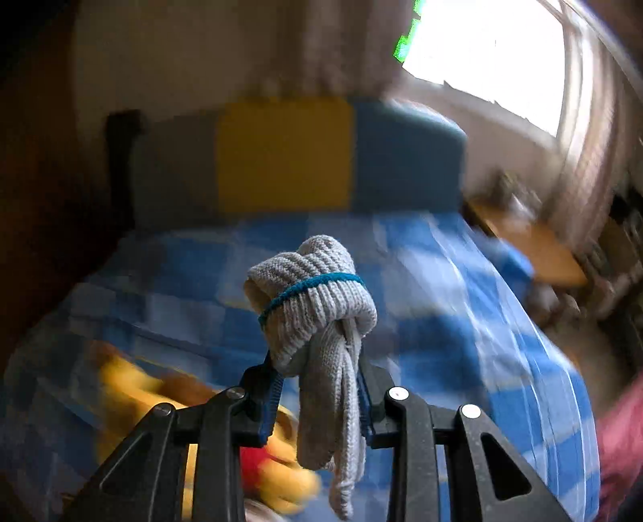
The surface at column 187, row 441 sits 6 cm from the camera.
The estimated depth of the surface at column 356, row 232 from the camera is 62 cm.
From the lens, the surface at column 185, row 294 is about 46 cm away.
The range from the camera to the surface at column 383, row 454 is 30 cm.
Seen from the camera, of the surface at column 290, row 245 and the surface at column 264, row 279 the further one is the surface at column 290, row 245.
The z-distance from the camera to the surface at column 318, row 175 is 64 cm.
